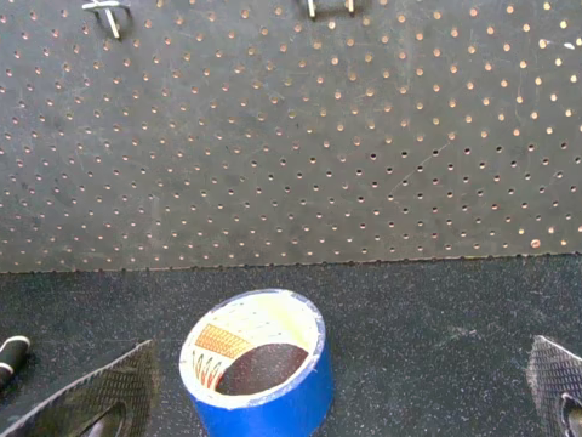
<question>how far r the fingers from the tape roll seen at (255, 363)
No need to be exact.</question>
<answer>8 in.</answer>
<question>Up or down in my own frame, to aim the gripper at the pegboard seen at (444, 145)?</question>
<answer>Down.</answer>
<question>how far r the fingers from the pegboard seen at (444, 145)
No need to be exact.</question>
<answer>10 in.</answer>
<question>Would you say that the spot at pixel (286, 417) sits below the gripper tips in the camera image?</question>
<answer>Yes.</answer>
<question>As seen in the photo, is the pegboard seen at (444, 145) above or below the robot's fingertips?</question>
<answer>Above.</answer>
